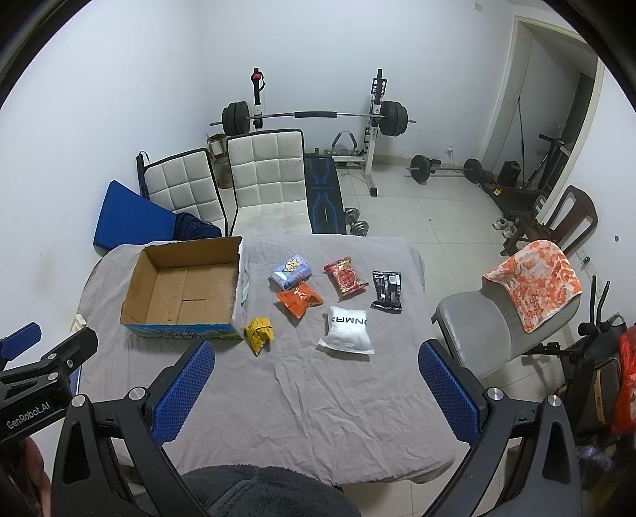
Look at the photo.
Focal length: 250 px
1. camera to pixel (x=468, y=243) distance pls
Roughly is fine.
1.8 metres
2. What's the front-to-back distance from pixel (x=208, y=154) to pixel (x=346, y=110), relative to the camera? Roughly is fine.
0.9 metres
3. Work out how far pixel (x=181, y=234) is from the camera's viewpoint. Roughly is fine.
1.1 metres
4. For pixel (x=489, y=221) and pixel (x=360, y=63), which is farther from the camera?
pixel (x=489, y=221)
